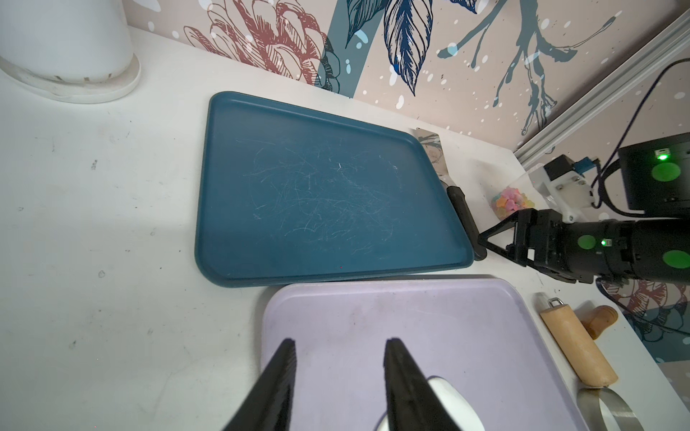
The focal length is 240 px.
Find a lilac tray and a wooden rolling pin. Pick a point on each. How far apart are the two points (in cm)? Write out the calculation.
Lilac tray: at (463, 324), depth ≈ 31.0 cm
Wooden rolling pin: at (593, 369), depth ≈ 32.6 cm
Offset in the image plane ≈ 19.4 cm
Depth offset = 32.6 − 31.0 = 1.6 cm
Distance = √(offset in the image plane² + depth offset²) = √(19.4² + 1.6²) = 19.5 cm
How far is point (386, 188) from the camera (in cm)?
38.5
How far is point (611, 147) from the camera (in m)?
0.57
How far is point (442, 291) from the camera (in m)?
0.32
